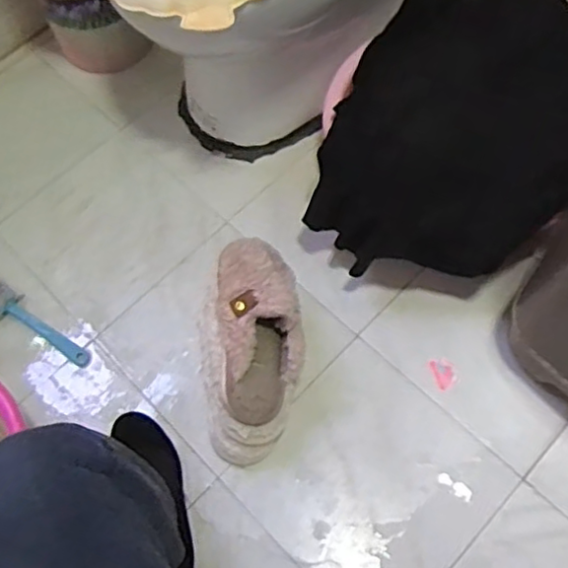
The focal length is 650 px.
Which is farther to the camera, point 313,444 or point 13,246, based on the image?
point 13,246

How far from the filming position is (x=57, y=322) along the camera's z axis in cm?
104.6

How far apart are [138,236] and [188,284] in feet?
0.430

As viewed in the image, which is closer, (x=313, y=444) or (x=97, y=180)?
(x=313, y=444)

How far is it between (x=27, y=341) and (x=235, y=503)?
1.338ft

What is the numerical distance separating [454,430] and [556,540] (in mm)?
181

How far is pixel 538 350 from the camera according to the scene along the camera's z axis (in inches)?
35.21

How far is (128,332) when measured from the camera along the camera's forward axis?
103.4cm

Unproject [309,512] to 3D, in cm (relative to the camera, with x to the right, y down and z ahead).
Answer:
(3.3, 31.2, 91.4)

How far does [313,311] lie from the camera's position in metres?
1.023

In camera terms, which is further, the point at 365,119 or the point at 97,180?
the point at 97,180

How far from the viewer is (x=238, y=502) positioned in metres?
0.917

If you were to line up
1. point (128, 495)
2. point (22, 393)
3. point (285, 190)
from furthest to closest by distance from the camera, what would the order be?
point (285, 190)
point (22, 393)
point (128, 495)

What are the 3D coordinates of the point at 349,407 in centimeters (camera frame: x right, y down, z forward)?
(9.5, 18.1, 97.3)

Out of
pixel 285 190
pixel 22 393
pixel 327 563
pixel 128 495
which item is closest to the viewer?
pixel 128 495

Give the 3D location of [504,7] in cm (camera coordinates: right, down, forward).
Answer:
(31.2, -39.2, 91.7)

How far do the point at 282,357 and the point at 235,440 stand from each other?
0.135m

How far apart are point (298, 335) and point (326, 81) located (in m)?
0.473

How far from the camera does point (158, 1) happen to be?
0.805 metres

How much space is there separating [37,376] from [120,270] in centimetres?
21.1

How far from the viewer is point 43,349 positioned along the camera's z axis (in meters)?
1.010

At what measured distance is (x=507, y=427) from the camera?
0.954m

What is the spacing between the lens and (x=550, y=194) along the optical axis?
0.901 meters
